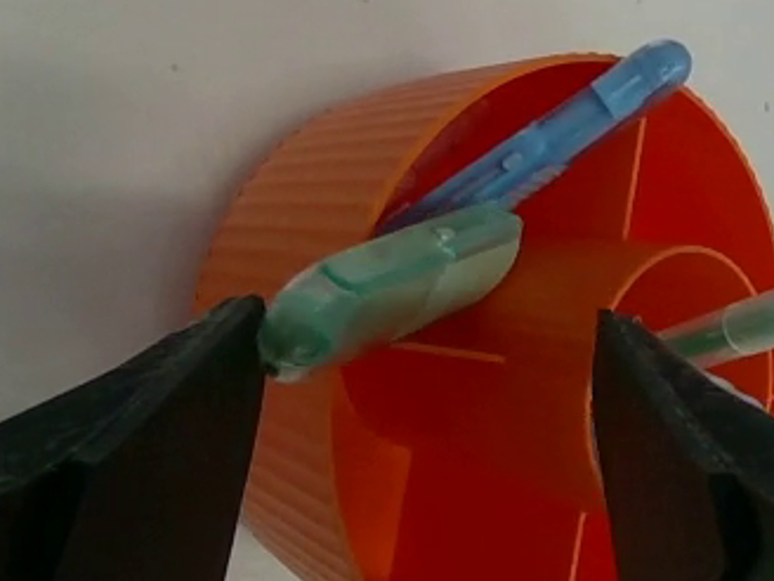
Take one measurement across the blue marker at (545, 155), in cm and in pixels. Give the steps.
Actual size ~ 1.3 cm
Opposite edges: (526, 127), (558, 174)
Apparent size = sqrt((558 - 526)**2 + (174 - 127)**2) = 57 px
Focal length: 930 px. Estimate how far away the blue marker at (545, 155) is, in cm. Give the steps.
Depth = focal length * actual size / apparent size = 930 * 1.3 / 57 = 21.2 cm
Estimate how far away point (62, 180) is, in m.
0.232
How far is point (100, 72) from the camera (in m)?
0.237
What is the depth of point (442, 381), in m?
0.212
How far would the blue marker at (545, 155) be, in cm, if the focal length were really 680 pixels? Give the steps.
Depth = focal length * actual size / apparent size = 680 * 1.3 / 57 = 15.5 cm
